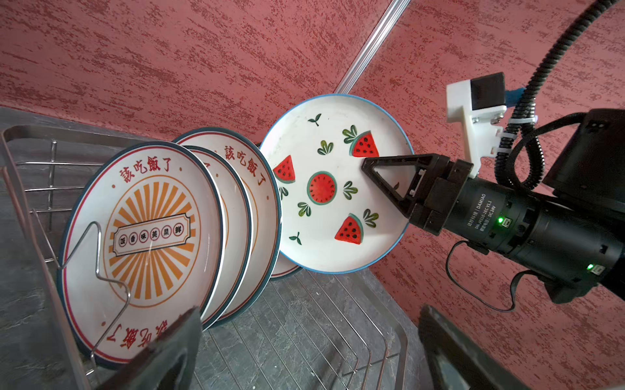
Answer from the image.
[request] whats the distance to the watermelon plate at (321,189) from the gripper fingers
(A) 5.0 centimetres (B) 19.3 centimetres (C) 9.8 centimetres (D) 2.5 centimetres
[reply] B
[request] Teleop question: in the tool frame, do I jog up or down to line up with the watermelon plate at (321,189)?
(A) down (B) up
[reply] A
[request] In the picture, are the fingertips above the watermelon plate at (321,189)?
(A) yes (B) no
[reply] B
